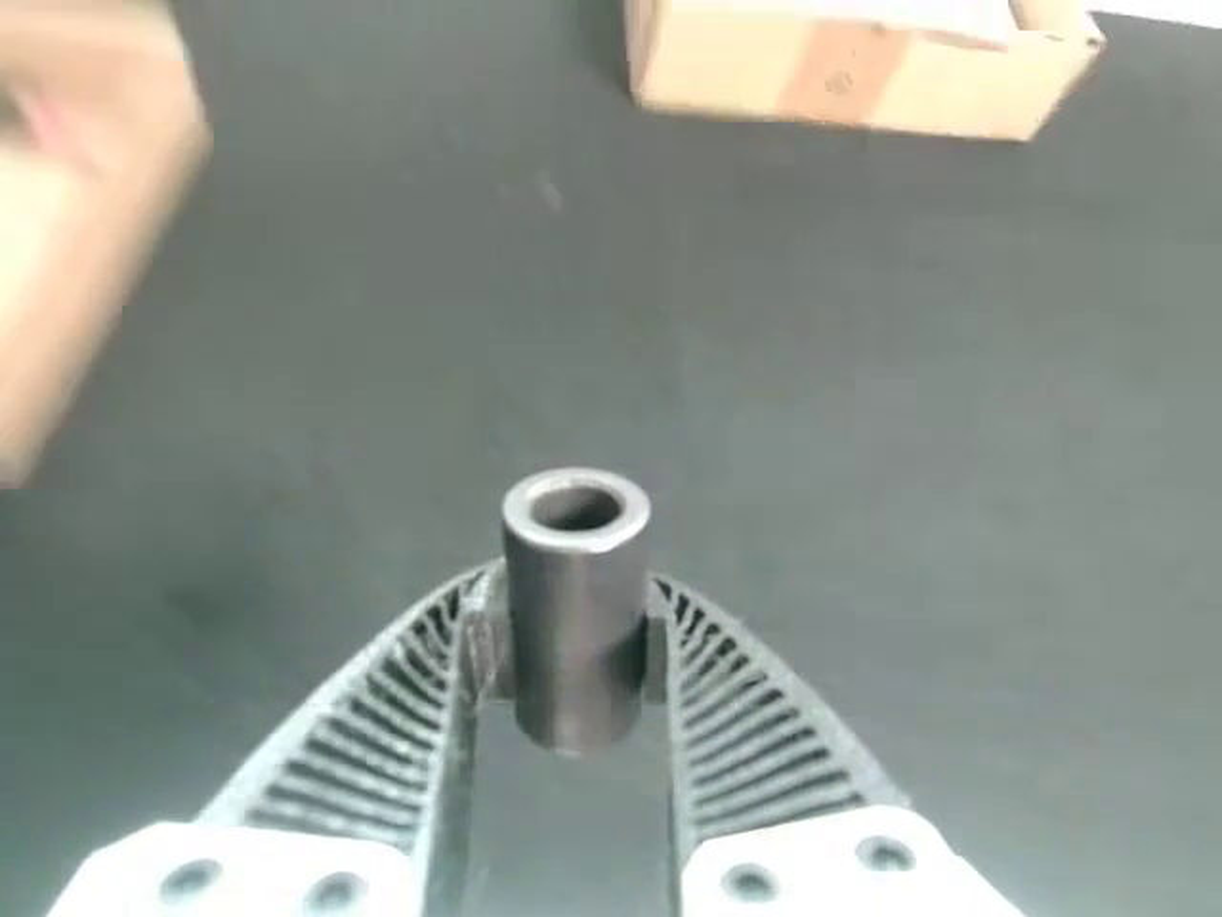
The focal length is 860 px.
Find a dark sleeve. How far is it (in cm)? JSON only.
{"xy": [573, 614], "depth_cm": 11.3}
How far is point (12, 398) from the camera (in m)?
0.23
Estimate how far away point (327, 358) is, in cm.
26.3
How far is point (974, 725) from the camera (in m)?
0.25
